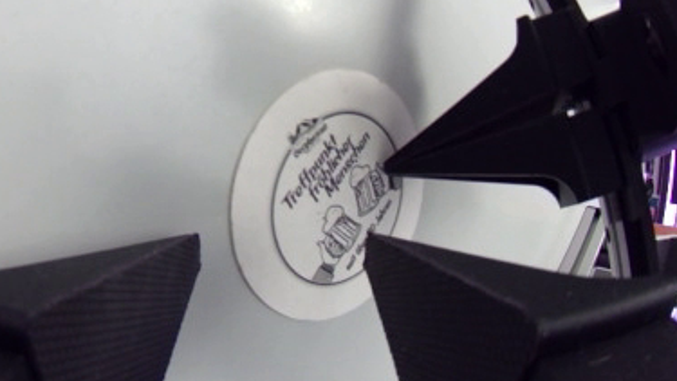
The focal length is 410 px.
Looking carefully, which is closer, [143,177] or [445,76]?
[143,177]

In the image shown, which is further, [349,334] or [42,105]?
[349,334]

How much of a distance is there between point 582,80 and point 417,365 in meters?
0.111

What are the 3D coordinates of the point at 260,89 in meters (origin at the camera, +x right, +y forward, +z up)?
(-0.025, 0.131, 0.033)

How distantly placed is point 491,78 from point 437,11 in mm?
70

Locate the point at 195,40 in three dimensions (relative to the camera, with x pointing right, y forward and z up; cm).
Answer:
(-4.3, 11.3, 4.5)

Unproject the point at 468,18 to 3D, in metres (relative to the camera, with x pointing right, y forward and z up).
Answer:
(0.077, 0.212, 0.094)

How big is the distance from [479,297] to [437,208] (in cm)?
14.4

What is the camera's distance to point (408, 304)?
102mm

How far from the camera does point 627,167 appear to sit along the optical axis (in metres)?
0.122

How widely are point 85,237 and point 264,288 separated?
0.068m

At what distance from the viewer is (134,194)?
0.359ft

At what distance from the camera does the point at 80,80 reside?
9.2 centimetres

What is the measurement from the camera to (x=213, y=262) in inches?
5.17

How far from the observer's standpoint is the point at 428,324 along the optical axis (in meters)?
0.091

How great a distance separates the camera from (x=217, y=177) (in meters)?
0.127

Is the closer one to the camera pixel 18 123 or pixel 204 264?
pixel 18 123

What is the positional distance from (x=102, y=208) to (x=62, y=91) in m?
0.035

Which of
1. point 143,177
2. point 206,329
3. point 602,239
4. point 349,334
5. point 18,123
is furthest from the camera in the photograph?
point 602,239

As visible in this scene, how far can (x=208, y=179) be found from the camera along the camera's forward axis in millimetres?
125

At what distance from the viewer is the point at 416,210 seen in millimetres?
200

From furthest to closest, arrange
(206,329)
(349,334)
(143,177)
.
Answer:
(349,334)
(206,329)
(143,177)

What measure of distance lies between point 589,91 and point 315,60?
107mm
